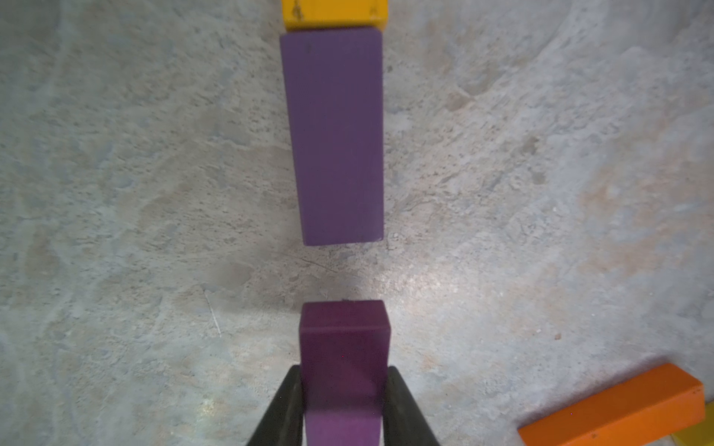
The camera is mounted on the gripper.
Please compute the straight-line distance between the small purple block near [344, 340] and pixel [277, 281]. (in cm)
4.4 centimetres

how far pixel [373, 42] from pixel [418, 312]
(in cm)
9.9 centimetres

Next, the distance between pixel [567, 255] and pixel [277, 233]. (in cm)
12.6 centimetres

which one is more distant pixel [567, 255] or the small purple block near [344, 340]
Pixel [567, 255]

